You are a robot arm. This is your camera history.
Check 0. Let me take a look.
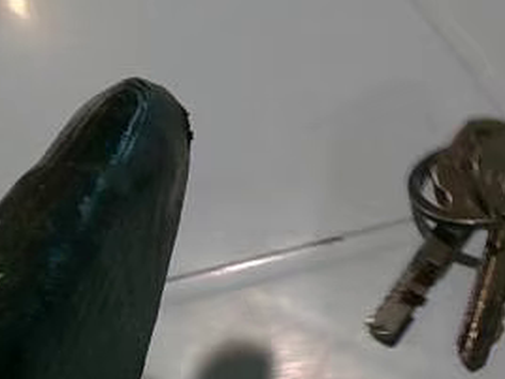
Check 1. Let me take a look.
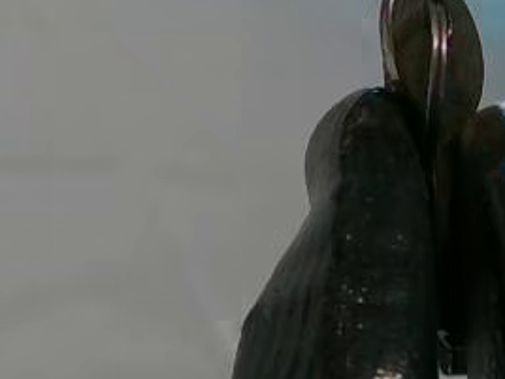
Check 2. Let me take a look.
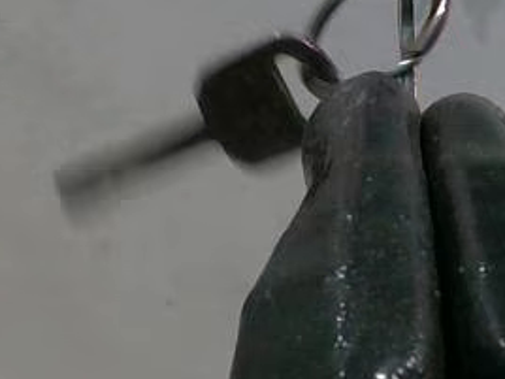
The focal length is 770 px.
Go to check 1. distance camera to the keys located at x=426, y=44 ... 0.09 meters
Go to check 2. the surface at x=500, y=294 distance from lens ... 0.06 meters
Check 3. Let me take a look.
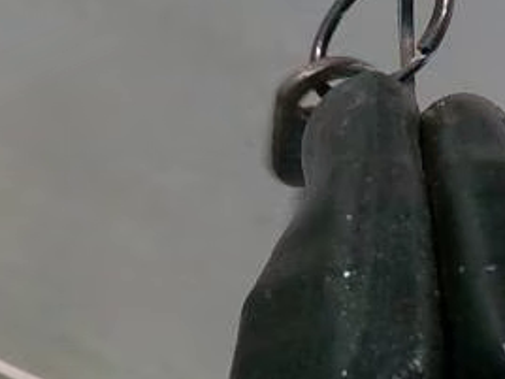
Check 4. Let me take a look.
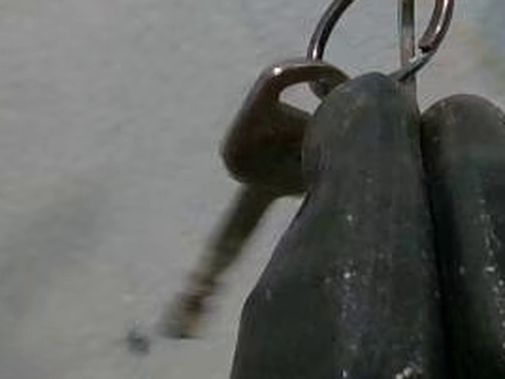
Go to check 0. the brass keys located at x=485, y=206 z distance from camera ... 0.14 meters
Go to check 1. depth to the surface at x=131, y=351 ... 0.20 meters
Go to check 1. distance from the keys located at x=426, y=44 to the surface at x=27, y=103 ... 0.18 meters
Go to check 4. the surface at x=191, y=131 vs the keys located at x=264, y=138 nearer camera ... the keys located at x=264, y=138
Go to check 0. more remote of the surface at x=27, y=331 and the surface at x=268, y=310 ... the surface at x=268, y=310
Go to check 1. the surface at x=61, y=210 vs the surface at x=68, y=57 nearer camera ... the surface at x=61, y=210
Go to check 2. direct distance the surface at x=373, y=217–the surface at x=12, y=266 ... 0.90 meters
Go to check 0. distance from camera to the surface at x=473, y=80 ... 0.16 meters
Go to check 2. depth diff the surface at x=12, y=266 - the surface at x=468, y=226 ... 0.85 meters
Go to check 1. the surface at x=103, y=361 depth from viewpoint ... 0.19 meters
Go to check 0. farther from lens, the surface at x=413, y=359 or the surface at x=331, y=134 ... the surface at x=331, y=134
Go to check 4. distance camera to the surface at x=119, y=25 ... 0.21 meters
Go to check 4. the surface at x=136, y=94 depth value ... 0.21 meters
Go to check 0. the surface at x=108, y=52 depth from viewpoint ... 0.18 meters
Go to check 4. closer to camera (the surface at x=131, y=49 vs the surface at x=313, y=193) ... the surface at x=313, y=193
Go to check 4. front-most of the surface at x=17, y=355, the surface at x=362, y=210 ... the surface at x=362, y=210
